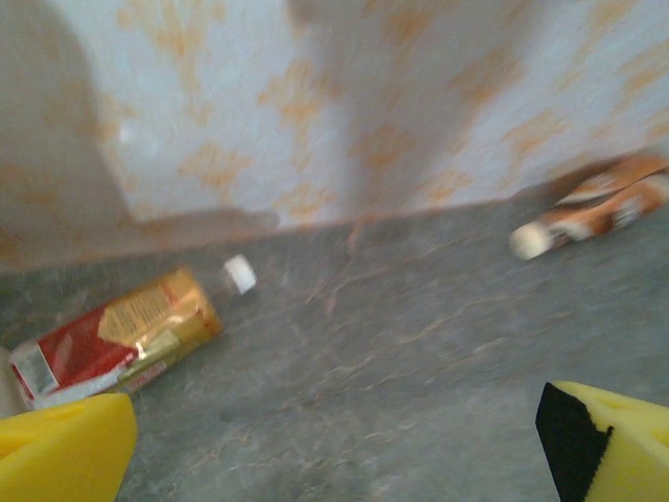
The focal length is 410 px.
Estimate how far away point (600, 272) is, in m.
0.413
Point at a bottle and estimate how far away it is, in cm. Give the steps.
Location: (632, 188)
Edges: (579, 187), (604, 234)
Size in pixels = √((604 - 579)² + (234 - 187)²) = 53 px
Actual size ≈ 5.2 cm
Depth = focal length · actual size / size in pixels = 410 · 5.2 / 53 = 40.2 cm
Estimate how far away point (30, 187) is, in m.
0.321
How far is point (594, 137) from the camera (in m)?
0.393
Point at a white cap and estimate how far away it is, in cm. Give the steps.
Location: (237, 267)
Edges: (232, 259), (251, 289)
Size in pixels = √((251 - 232)² + (289 - 259)²) = 36 px
Actual size ≈ 3.1 cm
Depth = focal length · actual size / size in pixels = 410 · 3.1 / 36 = 35.3 cm
